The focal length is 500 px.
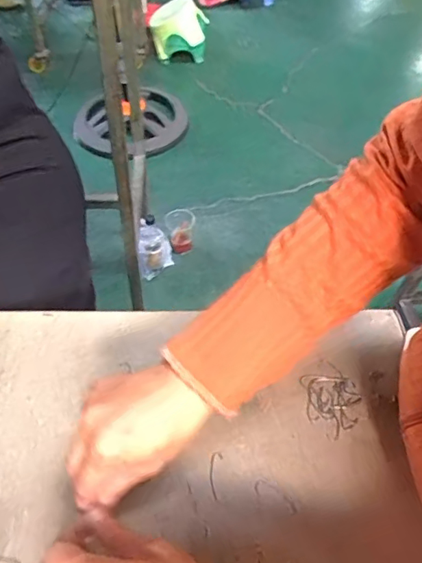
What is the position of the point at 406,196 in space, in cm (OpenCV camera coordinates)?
(12.4, -5.4, 32.6)

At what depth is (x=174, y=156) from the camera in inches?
80.48

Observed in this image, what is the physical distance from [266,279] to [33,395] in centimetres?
25.7

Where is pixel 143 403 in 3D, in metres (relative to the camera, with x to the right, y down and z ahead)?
(-0.044, 0.079, 0.316)

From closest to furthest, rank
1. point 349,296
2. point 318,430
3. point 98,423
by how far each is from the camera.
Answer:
point 98,423 → point 349,296 → point 318,430

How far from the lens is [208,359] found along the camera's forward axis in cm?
32.2

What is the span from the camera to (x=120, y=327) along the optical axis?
1.641 ft

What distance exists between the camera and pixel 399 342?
1.637 feet

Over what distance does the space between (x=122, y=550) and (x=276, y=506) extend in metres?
0.147

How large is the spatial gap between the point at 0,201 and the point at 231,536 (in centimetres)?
43.4

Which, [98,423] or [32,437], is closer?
[98,423]

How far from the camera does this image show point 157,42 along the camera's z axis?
2609 millimetres

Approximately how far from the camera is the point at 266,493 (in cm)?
40.6

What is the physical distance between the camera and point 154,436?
1.020 ft

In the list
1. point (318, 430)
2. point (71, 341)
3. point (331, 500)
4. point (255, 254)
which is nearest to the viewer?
point (331, 500)

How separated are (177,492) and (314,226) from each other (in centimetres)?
23.9

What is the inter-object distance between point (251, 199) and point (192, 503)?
159.8 centimetres

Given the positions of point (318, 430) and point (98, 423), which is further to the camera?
point (318, 430)

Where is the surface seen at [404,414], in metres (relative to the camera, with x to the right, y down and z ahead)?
(0.146, 0.102, 0.386)

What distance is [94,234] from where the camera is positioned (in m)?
1.713

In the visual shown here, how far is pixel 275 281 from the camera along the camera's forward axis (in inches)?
13.10

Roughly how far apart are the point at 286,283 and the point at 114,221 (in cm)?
147.4

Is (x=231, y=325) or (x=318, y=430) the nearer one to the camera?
(x=231, y=325)
